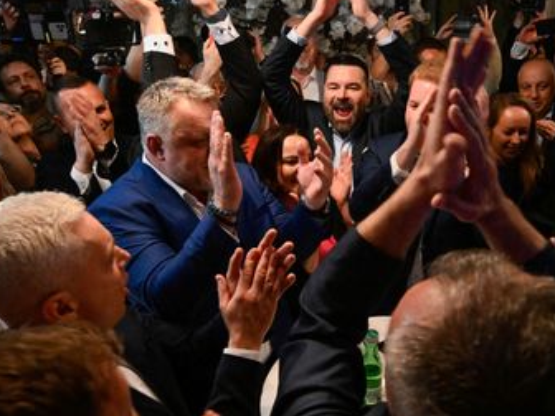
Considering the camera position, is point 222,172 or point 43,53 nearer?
point 222,172

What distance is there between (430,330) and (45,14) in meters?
6.46

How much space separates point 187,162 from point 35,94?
2.17 m

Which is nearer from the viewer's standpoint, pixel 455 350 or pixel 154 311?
pixel 455 350

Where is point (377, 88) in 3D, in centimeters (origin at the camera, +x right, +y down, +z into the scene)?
(72, -84, 393)

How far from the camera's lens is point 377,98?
3912 mm

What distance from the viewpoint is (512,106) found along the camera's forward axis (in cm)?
249

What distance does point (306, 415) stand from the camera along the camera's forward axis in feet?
2.96

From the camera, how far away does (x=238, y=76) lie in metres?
2.94

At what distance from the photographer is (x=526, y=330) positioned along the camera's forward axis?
609 millimetres

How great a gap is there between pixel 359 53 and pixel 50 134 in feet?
6.63

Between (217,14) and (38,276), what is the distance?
2016 millimetres

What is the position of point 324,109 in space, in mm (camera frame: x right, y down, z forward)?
(297, -573, 3321)

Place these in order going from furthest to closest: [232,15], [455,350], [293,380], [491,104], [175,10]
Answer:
[175,10] → [232,15] → [491,104] → [293,380] → [455,350]

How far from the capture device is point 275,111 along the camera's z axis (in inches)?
124

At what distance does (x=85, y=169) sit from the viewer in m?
2.77

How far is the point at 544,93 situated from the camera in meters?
3.26

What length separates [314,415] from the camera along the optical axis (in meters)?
0.90

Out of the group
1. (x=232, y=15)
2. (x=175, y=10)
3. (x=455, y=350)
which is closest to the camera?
(x=455, y=350)

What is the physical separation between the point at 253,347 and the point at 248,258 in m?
0.19

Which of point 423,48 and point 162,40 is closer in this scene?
point 162,40

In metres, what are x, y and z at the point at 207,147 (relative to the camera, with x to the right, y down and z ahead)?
(-0.23, -0.21, 2.06)

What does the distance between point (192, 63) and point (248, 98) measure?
1.78 m
